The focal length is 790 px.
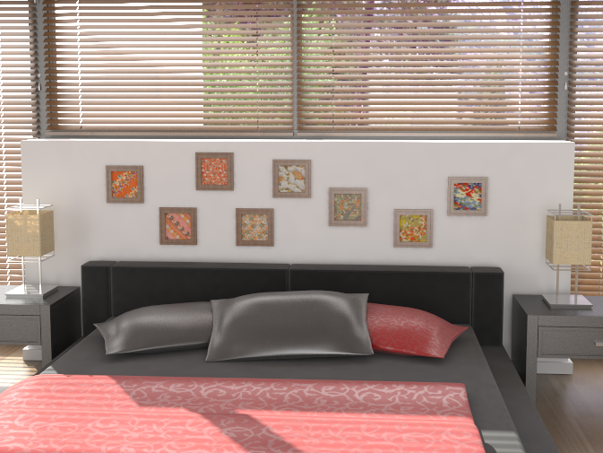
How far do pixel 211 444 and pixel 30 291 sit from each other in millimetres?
1988

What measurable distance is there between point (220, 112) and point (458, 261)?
1.55 metres

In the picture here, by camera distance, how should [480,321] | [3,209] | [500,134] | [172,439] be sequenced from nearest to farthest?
1. [172,439]
2. [480,321]
3. [500,134]
4. [3,209]

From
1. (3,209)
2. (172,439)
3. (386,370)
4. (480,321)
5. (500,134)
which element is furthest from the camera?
(3,209)

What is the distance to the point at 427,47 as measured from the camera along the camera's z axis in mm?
4308

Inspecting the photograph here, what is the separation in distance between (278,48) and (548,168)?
1594 millimetres

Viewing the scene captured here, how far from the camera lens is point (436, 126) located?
14.2 feet

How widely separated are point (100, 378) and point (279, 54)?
2.11 metres

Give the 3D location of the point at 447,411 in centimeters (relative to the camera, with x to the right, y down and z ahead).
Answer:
(51, 64, 279)

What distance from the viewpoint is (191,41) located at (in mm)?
4420

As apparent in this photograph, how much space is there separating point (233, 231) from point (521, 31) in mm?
1868

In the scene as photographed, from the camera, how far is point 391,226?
414cm

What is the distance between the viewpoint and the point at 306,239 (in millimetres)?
4187

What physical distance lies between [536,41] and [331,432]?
8.54 ft

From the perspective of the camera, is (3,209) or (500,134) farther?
(3,209)

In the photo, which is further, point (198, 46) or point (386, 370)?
point (198, 46)

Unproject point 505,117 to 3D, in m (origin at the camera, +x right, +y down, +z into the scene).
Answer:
(1.10, -0.59, 4.25)

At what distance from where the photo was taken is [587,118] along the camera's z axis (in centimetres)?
429

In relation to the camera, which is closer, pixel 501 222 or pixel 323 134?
pixel 501 222

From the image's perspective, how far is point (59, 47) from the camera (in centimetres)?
442

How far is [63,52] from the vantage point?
4438 millimetres

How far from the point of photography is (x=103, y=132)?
14.7 feet

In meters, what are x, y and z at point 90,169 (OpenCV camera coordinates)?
(-1.12, -0.30, 4.24)
